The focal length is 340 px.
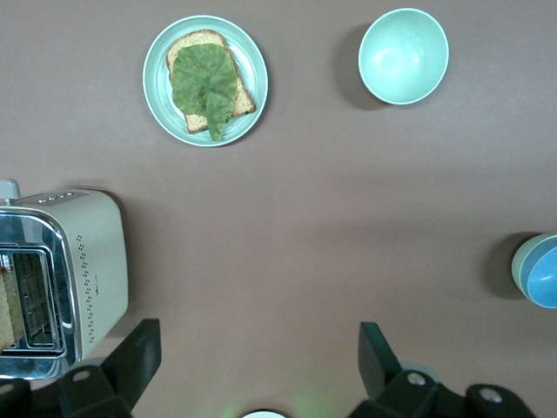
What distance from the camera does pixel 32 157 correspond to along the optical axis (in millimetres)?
583

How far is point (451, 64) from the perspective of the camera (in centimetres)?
55.3

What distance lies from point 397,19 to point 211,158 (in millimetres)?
365

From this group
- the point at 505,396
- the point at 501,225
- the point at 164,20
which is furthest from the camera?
the point at 501,225

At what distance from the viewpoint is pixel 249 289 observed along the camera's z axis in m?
0.64

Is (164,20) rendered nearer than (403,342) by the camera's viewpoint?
Yes

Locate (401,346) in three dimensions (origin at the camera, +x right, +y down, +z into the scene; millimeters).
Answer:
(239, 265, 666)

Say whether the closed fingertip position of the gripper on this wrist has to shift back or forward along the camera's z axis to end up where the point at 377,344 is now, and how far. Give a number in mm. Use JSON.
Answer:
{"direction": "back", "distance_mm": 36}

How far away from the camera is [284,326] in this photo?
0.66 metres

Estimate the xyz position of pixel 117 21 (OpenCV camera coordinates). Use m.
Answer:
(-0.264, -0.308, 0.537)

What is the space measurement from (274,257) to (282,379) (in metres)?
0.26

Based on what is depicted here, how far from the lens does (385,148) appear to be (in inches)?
22.94

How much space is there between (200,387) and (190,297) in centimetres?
20.3

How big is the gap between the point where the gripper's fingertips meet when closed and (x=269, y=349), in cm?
54.5

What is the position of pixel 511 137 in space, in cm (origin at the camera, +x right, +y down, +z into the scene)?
(39.8, -13.1, 57.8)

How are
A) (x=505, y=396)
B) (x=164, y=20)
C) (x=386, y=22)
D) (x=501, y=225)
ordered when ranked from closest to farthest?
(x=505, y=396)
(x=386, y=22)
(x=164, y=20)
(x=501, y=225)

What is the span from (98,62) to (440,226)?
0.65 meters

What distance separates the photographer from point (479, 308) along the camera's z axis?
64.8 centimetres

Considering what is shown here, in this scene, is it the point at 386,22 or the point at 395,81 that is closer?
the point at 386,22

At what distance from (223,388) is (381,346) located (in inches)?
26.02

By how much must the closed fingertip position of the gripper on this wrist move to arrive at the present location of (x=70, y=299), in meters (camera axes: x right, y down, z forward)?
(-0.274, 0.054, 0.287)

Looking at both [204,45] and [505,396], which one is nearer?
[505,396]

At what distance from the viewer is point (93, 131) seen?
0.57 m

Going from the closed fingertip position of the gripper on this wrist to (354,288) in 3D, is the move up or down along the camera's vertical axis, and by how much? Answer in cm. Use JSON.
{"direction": "down", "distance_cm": 8.2}

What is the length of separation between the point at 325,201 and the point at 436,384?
506mm

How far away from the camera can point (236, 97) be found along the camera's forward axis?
539 mm

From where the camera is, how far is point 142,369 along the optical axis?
0.433 ft
